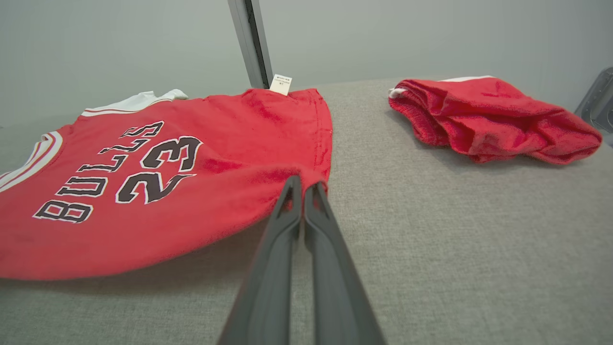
Which of the two, the point at (451, 133) or the point at (428, 120), is further from the camera? -> I'd go with the point at (428, 120).
how much deeper in the frame is the point at (205, 162) than the point at (506, 239)
No need to be exact. -> 7 centimetres.
The point at (514, 224) closer than the point at (139, 322)? -> No
What depth would a depth sensor at the camera report for the point at (262, 68)? No need to be exact. -> About 67 centimetres from the camera.
I'm wondering how far the point at (451, 133) is from the point at (506, 239). No need to be exact. -> That's roughly 9 centimetres.
